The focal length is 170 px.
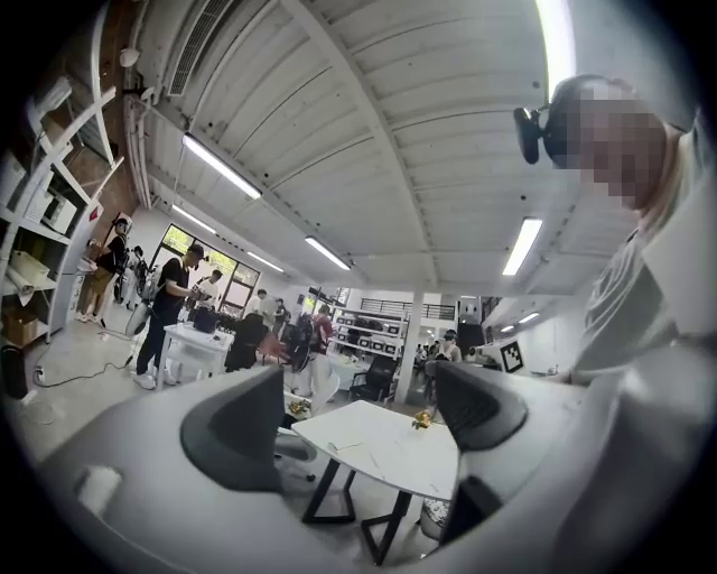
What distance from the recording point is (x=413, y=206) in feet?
5.846

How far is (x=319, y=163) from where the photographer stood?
1.685m

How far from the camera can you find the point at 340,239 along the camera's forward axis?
323.9cm

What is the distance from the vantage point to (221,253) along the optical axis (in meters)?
4.242

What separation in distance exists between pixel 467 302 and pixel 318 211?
898.7cm

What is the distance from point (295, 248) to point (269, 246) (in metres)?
0.831

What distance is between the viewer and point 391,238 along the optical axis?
2829 mm

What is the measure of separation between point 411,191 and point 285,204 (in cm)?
201.5

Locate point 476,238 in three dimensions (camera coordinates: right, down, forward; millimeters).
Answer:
(1734, -713, 2235)

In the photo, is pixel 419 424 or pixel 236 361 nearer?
pixel 419 424

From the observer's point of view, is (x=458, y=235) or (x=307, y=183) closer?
(x=307, y=183)

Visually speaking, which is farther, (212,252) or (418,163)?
(212,252)

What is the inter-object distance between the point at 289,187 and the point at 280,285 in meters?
4.084

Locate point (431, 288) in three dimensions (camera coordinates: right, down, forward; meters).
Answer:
(1.720, 0.098, 4.025)

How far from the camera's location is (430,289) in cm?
402.9

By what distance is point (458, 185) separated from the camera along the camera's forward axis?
1.551 m

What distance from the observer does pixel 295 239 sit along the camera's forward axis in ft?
11.806
